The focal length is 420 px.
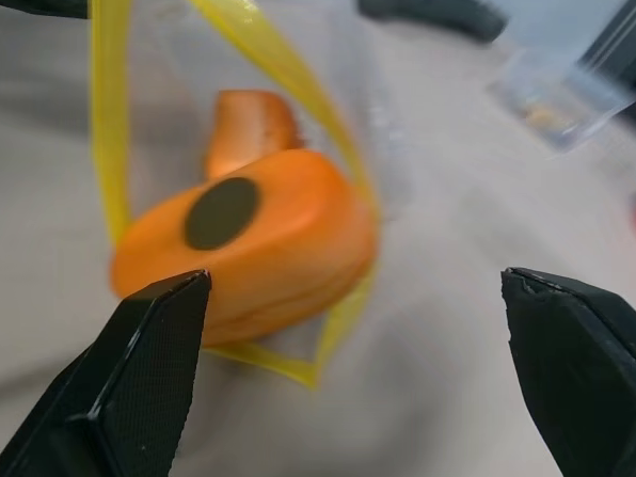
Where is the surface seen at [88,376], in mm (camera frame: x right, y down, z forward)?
(-34, 20, 61)

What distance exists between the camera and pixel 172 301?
78 mm

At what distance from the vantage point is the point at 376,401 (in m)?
0.137

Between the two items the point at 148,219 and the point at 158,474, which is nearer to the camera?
the point at 158,474

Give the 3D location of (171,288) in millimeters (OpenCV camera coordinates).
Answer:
(-29, 10, 82)

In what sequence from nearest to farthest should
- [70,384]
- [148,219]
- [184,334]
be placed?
1. [70,384]
2. [184,334]
3. [148,219]

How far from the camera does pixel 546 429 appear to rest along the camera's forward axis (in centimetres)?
7.3

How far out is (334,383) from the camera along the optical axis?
0.451 feet

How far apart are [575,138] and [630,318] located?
0.366 metres

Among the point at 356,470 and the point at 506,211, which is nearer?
the point at 356,470

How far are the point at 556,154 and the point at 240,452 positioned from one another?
1.084 feet

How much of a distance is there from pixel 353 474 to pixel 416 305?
69 mm

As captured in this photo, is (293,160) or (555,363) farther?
(293,160)

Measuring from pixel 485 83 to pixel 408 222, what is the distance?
0.249 metres

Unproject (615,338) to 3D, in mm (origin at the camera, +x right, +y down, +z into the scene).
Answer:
(46, 16, 65)

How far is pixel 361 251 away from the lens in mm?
99

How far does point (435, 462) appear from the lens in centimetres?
12.8

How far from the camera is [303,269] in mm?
95

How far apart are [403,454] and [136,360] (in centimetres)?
9.6

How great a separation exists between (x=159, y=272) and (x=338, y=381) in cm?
7.0

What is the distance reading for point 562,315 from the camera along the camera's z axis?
0.074 metres

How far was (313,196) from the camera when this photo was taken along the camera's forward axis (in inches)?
3.82

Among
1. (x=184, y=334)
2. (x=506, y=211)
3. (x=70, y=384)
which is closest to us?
(x=70, y=384)
